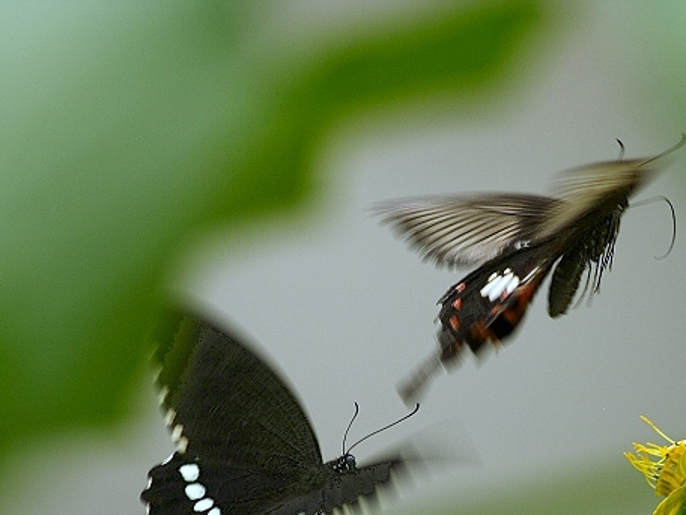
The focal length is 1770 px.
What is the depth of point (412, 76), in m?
0.495
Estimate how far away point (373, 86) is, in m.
0.468
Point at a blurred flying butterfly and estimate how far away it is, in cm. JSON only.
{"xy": [235, 461], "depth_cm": 42.0}
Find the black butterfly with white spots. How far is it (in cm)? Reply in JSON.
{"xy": [516, 252], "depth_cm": 43.3}
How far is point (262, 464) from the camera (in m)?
0.419
